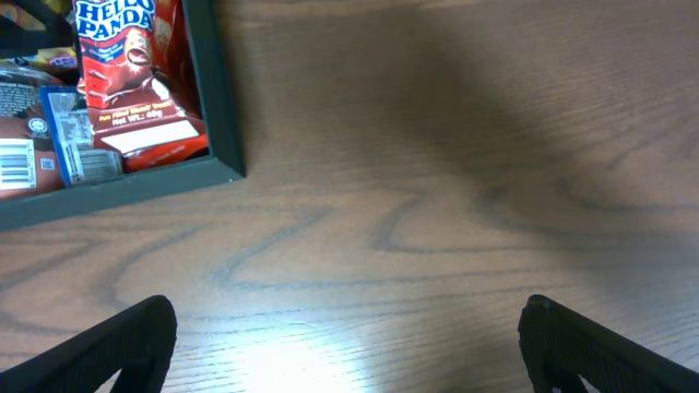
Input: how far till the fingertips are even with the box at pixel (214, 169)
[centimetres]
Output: 17.1 centimetres
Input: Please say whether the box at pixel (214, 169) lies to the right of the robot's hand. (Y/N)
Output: N
